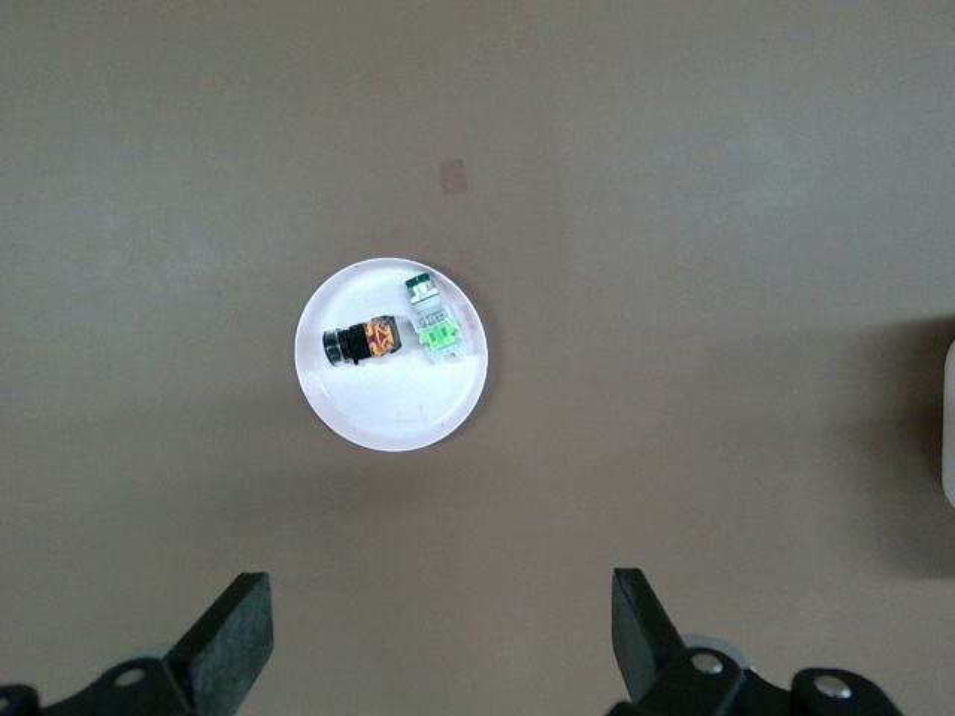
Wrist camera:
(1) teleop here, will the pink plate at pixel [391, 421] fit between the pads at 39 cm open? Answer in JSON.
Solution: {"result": true}
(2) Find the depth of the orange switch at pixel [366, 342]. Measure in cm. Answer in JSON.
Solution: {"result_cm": 53.4}
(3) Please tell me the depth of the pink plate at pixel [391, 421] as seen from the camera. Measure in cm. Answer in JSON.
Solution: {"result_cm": 57.2}
